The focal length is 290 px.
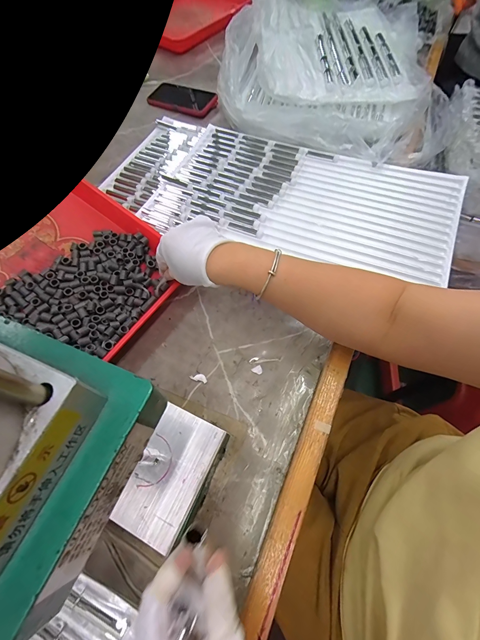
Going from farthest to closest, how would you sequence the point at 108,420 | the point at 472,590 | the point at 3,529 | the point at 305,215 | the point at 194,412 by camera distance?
the point at 305,215, the point at 194,412, the point at 472,590, the point at 108,420, the point at 3,529

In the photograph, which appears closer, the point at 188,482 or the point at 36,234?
the point at 188,482

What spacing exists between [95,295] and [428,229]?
52.4 cm

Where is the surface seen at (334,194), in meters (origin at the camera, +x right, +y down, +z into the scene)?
(0.167, -0.221, 0.513)

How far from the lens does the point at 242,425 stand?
14.30 inches

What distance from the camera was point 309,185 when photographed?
0.528m

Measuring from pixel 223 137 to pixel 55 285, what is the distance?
1.422ft

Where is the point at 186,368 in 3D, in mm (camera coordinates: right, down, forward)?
(-73, 67, 399)

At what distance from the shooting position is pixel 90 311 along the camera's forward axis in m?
0.409

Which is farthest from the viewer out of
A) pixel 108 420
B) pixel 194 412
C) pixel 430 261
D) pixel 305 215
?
pixel 305 215

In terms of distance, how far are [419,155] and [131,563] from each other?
72.5 centimetres

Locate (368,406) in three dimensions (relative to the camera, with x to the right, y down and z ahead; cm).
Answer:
(20.0, 13.5, 45.2)

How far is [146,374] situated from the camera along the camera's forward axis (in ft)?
1.303

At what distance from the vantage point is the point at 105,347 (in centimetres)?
38.5

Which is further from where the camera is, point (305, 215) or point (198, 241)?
point (305, 215)

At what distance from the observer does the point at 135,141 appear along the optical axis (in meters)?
0.637

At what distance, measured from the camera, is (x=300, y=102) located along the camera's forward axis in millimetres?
578

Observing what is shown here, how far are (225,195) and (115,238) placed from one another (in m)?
0.201

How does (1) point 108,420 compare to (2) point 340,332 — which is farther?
(2) point 340,332

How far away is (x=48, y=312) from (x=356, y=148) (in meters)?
0.580

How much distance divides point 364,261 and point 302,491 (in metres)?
0.326

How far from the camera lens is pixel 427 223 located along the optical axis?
46.4cm

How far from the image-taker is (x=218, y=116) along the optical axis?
67.3 centimetres
